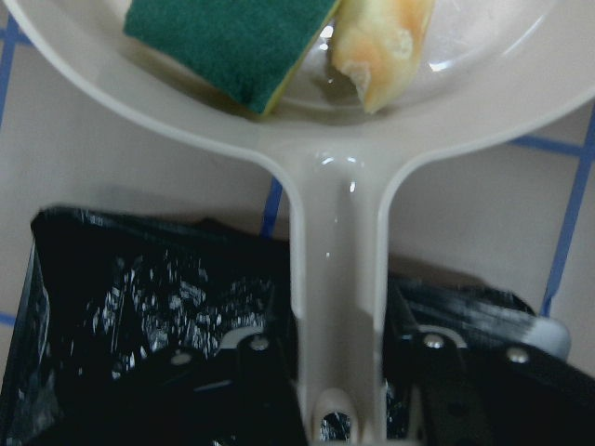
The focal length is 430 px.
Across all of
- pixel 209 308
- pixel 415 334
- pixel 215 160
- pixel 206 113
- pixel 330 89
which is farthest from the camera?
pixel 215 160

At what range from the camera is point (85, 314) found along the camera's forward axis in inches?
11.56

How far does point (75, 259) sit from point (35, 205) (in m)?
0.069

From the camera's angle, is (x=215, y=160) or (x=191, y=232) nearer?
(x=191, y=232)

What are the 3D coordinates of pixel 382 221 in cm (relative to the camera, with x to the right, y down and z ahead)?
(2.6, 0.0, 13.6)

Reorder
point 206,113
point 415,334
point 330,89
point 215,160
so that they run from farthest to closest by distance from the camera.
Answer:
point 215,160
point 330,89
point 206,113
point 415,334

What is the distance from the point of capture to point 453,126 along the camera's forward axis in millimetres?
148

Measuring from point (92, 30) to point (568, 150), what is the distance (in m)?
0.339

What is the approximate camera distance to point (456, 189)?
343 mm

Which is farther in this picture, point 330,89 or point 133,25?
point 330,89

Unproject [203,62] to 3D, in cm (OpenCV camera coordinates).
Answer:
(-3.8, -6.2, 16.7)

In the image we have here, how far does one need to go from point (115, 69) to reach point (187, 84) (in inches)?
1.23

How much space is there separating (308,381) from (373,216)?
5.8cm

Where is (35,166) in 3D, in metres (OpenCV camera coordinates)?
(-0.206, -0.043, 0.332)

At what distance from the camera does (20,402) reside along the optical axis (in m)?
0.292

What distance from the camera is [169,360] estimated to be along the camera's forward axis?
10.3cm

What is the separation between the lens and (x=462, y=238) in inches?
13.45

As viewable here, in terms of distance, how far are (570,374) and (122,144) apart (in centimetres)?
32.6

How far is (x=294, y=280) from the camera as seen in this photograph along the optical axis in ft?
0.450

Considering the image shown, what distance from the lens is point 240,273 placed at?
292 mm

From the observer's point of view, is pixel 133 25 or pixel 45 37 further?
pixel 133 25

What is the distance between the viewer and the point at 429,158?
13.4 centimetres

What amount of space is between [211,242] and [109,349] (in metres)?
0.101
